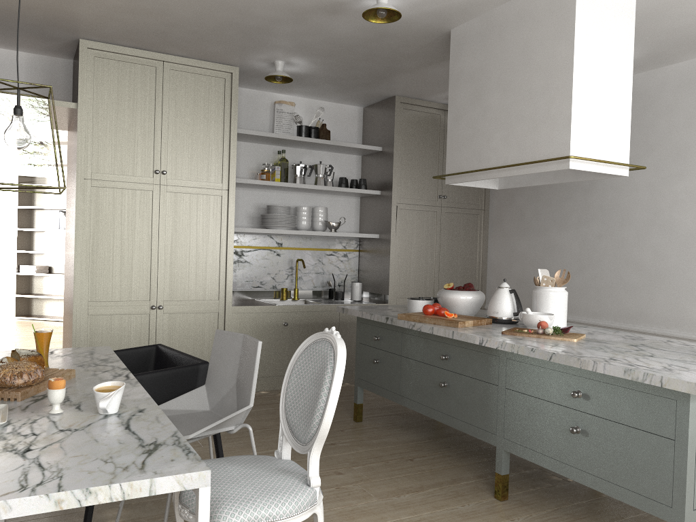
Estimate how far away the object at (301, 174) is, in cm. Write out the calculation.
Edges: (300, 161), (300, 183)
True size ≈ 18.5 cm
Size in pixels = 183 − 161 = 22 px
Focal length ≈ 600 px
Distance = focal length × true size / size in pixels = 600 × 18.5 / 22 = 504.5 cm
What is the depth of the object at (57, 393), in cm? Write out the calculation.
Edges: (56, 377), (56, 414)
True size ≈ 10.7 cm
Size in pixels = 414 − 377 = 37 px
Distance = focal length × true size / size in pixels = 600 × 10.7 / 37 = 173.5 cm
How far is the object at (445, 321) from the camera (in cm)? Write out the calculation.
Edges: (397, 317), (491, 323)
True size ≈ 50.0 cm
Size in pixels = √((491 − 397)² + (323 − 317)²) = 94 px
Distance = focal length × true size / size in pixels = 600 × 50.0 / 94 = 319.1 cm
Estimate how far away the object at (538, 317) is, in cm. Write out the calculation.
Edges: (519, 315), (553, 323)
True size ≈ 17.2 cm
Size in pixels = √((553 − 519)² + (323 − 315)²) = 35 px
Distance = focal length × true size / size in pixels = 600 × 17.2 / 35 = 294.9 cm
